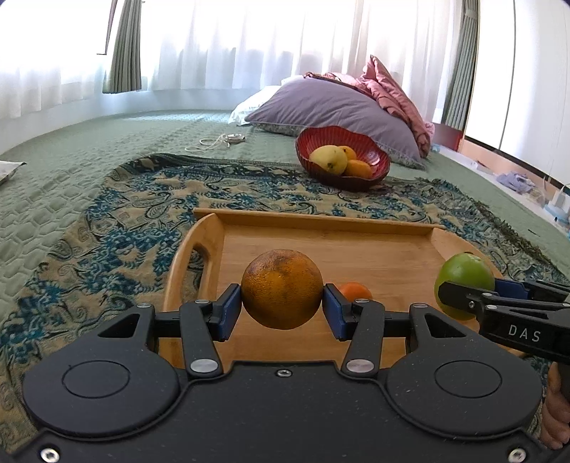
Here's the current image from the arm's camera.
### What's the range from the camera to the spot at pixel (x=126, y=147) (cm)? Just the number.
65.9

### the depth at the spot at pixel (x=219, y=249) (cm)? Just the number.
27.6

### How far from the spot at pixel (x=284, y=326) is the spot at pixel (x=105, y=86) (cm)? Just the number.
166.6

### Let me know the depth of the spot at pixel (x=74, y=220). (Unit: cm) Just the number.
30.0

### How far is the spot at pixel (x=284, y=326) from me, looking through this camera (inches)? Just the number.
5.4

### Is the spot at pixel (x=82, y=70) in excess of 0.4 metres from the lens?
yes

